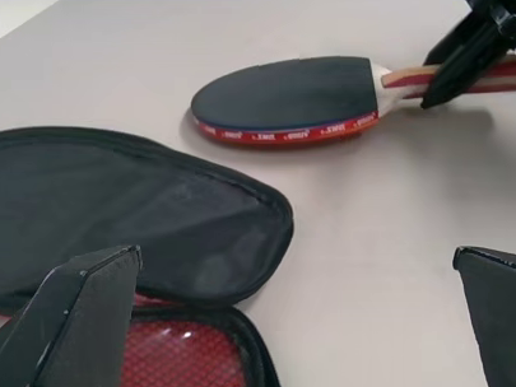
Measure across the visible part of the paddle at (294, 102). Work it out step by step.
Actual size ≈ 18.4 cm
Edge pixels: (191, 112), (425, 90)
Size in the image = √((425 − 191)² + (112 − 90)²) = 235 px
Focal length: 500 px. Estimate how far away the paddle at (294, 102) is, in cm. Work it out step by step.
Depth = focal length × actual size ÷ size in the image = 500 × 18.4 ÷ 235 = 39.1 cm
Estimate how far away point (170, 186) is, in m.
0.340
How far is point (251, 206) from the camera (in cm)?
31.9
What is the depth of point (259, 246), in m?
0.293
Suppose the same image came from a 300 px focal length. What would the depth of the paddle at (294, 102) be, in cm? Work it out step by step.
Depth = focal length × actual size ÷ size in the image = 300 × 18.4 ÷ 235 = 23.5 cm
